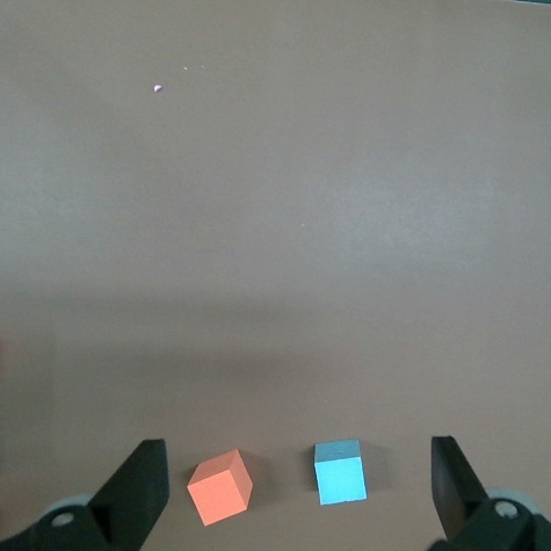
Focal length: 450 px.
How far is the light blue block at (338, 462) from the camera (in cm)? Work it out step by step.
Real size: about 7.8 cm
Edge pixels: (335, 441), (344, 502)
Size in pixels = sqrt((344 - 335)^2 + (502 - 441)^2) = 62 px
Distance from the camera = focal length * real size / size in pixels = 450 * 7.8 / 62 = 56.6 cm
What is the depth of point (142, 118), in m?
0.600
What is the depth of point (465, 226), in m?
0.620
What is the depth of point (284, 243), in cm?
61.6
